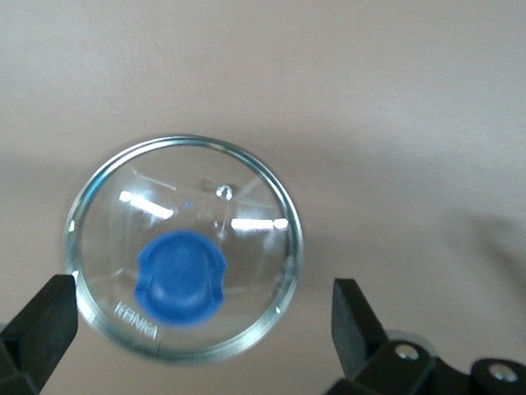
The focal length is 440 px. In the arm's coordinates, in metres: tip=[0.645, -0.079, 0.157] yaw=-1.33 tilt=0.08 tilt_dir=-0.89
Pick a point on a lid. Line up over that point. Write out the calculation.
Lid: pixel (185, 246)
Where the gripper would land: (202, 211)
Gap right in the image ~ -0.011 m
Gap up in the image ~ -0.011 m
Image right, in the arm's axes = (cos(yaw), sin(yaw)) = (cos(-1.33), sin(-1.33)) = (0.238, -0.971)
Image up, in the arm's axes = (-sin(yaw), cos(yaw)) = (0.971, 0.238)
Move = gap right * image right + gap up * image up = -0.011 * (0.238, -0.971) + (-0.011) * (0.971, 0.238) = (-0.013, 0.008) m
Target = tip + move = (0.645, -0.079) + (-0.013, 0.008) = (0.632, -0.071) m
Length of the move = sqrt((-0.013)**2 + 0.008**2) = 0.015 m
Lined up before the move (within 0.02 m)? 0.015 < 0.02, so yes
